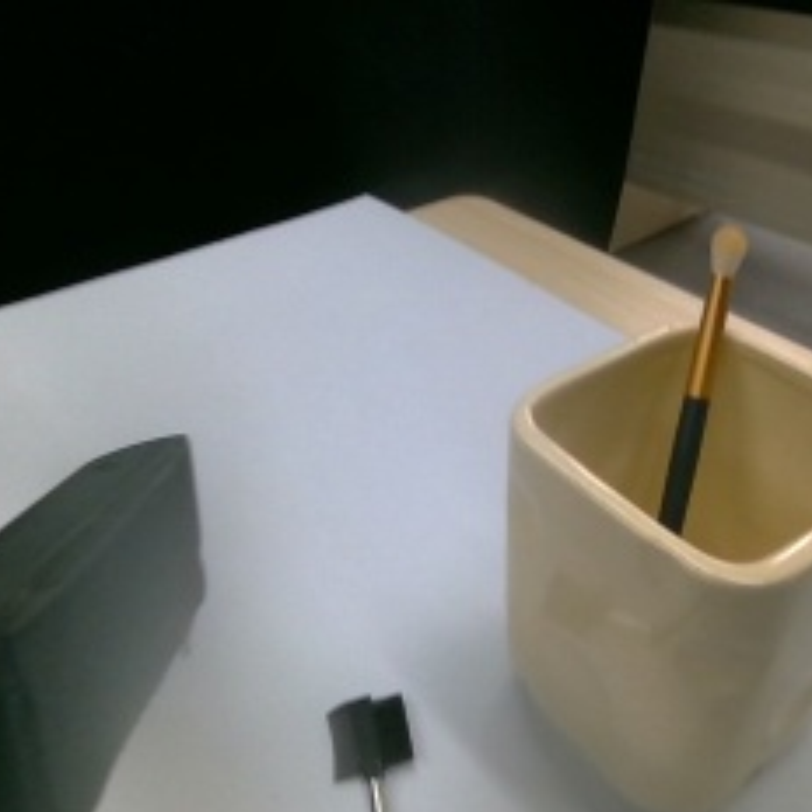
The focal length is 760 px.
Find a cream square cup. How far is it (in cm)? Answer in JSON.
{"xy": [684, 635], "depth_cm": 16.3}
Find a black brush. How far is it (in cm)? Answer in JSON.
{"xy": [369, 722], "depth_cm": 24.2}
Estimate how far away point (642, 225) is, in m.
1.94
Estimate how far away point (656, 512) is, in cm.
25.6
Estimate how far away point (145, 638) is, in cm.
7.7
